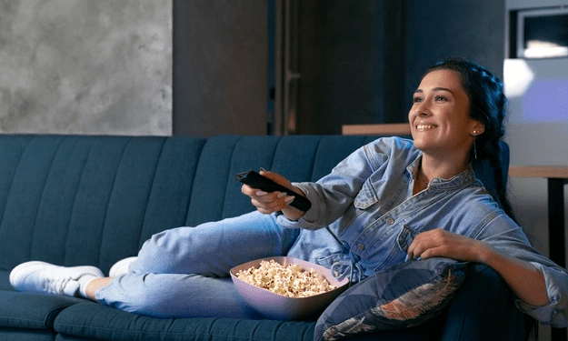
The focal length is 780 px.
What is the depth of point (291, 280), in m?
1.95
